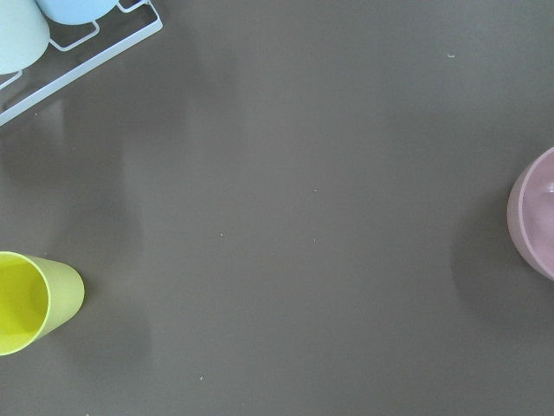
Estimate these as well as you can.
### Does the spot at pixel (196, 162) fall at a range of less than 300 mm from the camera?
no

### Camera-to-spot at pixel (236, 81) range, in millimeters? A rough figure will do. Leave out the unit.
402

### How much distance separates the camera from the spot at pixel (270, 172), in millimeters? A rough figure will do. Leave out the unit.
392

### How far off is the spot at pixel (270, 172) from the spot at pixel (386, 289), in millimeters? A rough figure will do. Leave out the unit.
158

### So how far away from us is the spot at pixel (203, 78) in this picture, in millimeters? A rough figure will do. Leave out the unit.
401

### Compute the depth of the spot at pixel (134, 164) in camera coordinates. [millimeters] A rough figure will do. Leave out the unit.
388

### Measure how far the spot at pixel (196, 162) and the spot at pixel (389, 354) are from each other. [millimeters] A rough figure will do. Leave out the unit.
258

